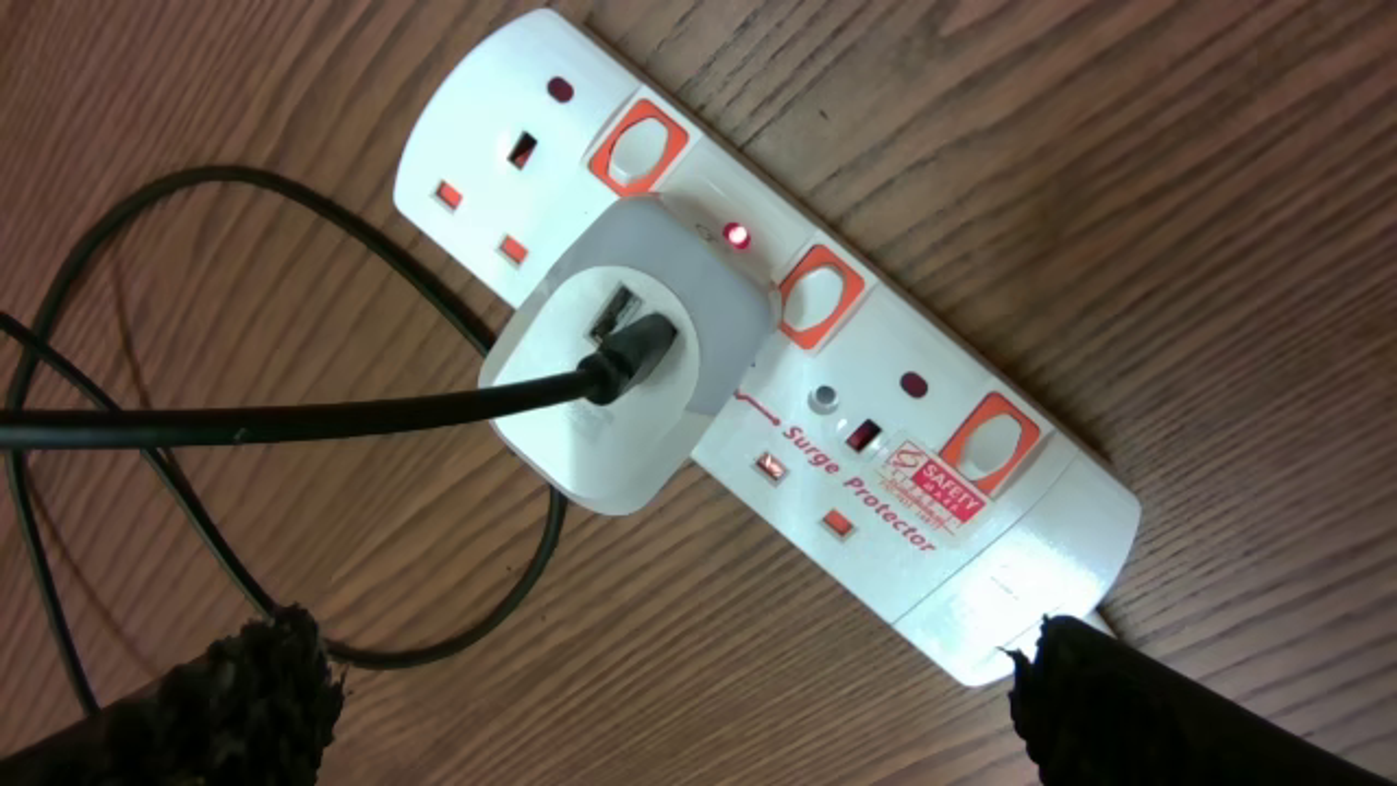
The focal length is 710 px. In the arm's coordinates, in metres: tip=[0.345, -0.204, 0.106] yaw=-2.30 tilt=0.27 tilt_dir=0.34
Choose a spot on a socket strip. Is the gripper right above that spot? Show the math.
Socket strip: pixel (876, 439)
Where the gripper would land: (776, 429)
Error right in the picture ≈ 0.025 m
Error up in the picture ≈ -0.001 m
Picture right, in the arm's axes = (cos(yaw), sin(yaw)) = (cos(-2.30), sin(-2.30)) = (-0.666, -0.746)
Picture up, in the arm's axes = (-sin(yaw), cos(yaw)) = (0.746, -0.666)
Move = error right × picture right + error up × picture up = 0.025 × (-0.666, -0.746) + (-0.001) × (0.746, -0.666) = (-0.017, -0.018) m
New position = tip + move = (0.345, -0.204) + (-0.017, -0.018) = (0.328, -0.222) m
Length of the move = √((-0.017)² + (-0.018)²) = 0.025 m
Lined up (within 0.02 m)? 0.025 ≥ 0.02, so no
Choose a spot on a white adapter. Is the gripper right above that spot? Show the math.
White adapter: pixel (638, 269)
Where the gripper would land: (776, 429)
Error right in the picture ≈ -0.025 m
Error up in the picture ≈ 0.042 m
Picture right, in the arm's axes = (cos(yaw), sin(yaw)) = (cos(-2.30), sin(-2.30)) = (-0.666, -0.746)
Picture up, in the arm's axes = (-sin(yaw), cos(yaw)) = (0.746, -0.666)
Move = error right × picture right + error up × picture up = -0.025 × (-0.666, -0.746) + 0.042 × (0.746, -0.666) = (0.048, -0.009) m
New position = tip + move = (0.345, -0.204) + (0.048, -0.009) = (0.393, -0.213) m
Length of the move = √(0.048² + (-0.009)²) = 0.049 m
Lined up (within 0.02 m)? 0.049 ≥ 0.02, so no
